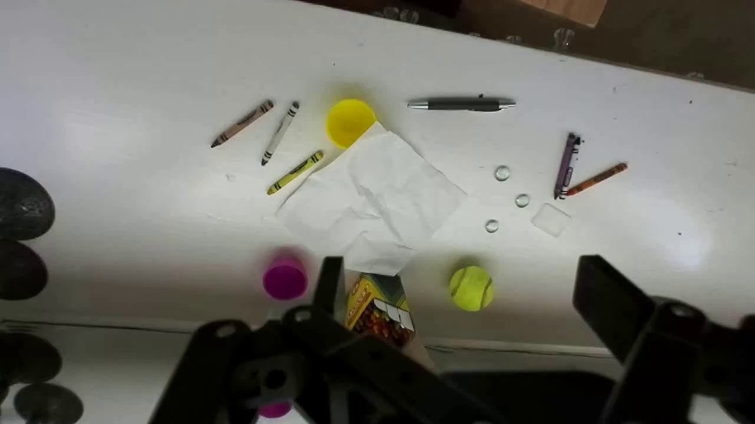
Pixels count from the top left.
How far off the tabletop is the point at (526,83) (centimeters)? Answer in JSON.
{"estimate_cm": 0.0}

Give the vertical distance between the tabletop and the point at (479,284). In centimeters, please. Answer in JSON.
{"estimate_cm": 3.0}

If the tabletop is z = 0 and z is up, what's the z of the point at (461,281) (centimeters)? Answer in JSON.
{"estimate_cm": 2.4}

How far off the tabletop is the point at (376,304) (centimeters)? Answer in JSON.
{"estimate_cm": 8.5}

